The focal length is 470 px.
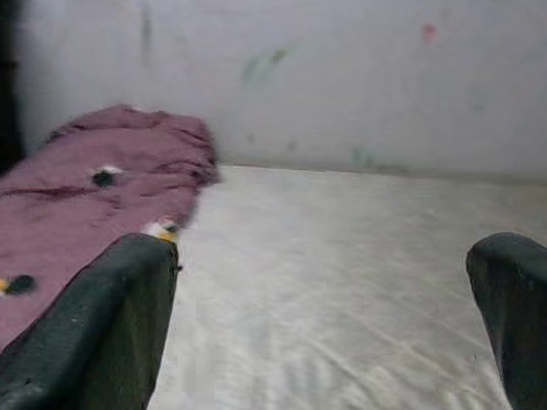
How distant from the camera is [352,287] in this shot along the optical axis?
825mm

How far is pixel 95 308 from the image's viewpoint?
0.224 feet

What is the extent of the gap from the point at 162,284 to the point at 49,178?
1.094 meters

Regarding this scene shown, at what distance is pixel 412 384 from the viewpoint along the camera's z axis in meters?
0.622

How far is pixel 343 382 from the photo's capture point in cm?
62.5

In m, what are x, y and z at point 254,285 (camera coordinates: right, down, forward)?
(-0.032, 0.142, 0.823)

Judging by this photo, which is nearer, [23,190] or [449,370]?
[449,370]

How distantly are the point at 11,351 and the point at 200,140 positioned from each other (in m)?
1.234

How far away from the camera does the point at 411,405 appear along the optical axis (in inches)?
23.31

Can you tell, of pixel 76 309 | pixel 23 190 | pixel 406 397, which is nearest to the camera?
pixel 76 309

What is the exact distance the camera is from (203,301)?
2.560ft

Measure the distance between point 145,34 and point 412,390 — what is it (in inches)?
42.44

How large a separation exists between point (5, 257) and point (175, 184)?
1.273 feet

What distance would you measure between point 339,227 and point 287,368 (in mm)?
433

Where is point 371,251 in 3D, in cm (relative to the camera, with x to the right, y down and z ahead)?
(19.6, 9.3, 93.8)

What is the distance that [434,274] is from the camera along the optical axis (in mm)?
865

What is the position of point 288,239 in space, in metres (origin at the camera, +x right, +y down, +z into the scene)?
(0.032, 0.071, 0.969)

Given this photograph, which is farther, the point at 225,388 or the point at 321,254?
the point at 321,254

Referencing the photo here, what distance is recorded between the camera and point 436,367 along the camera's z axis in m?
0.654

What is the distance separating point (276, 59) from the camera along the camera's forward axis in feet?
4.122

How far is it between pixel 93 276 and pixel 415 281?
2.725 ft

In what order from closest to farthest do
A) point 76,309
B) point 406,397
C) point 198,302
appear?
point 76,309 → point 406,397 → point 198,302
